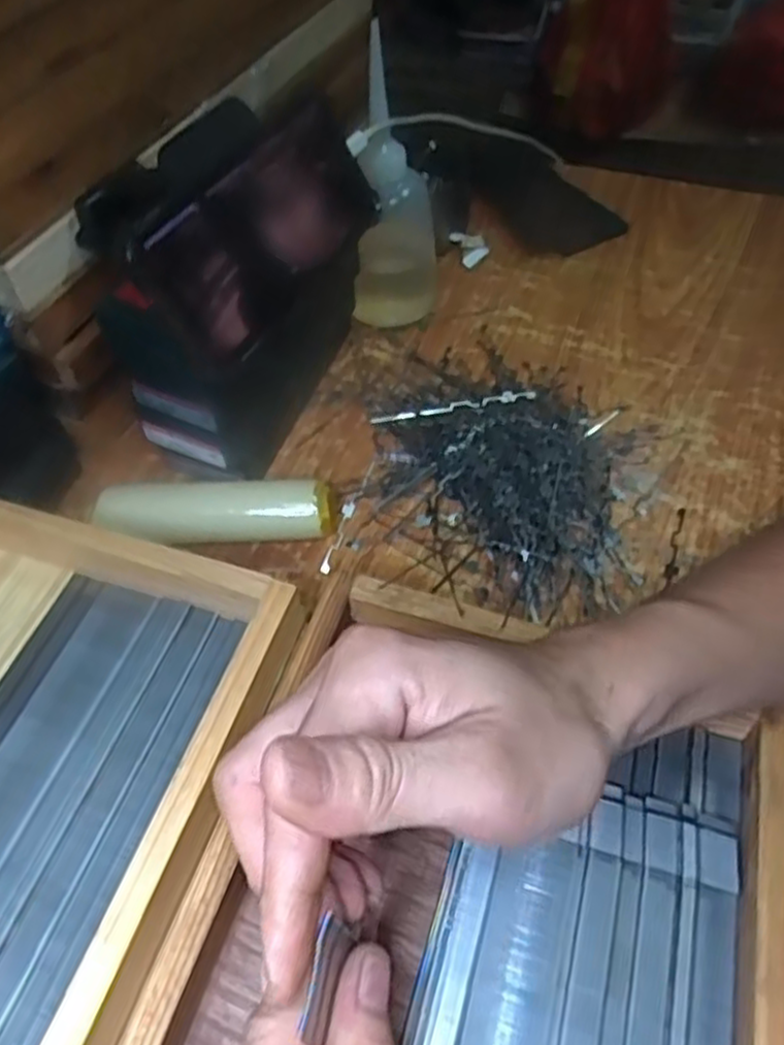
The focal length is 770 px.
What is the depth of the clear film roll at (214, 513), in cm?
41.0
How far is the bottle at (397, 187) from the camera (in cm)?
48.2
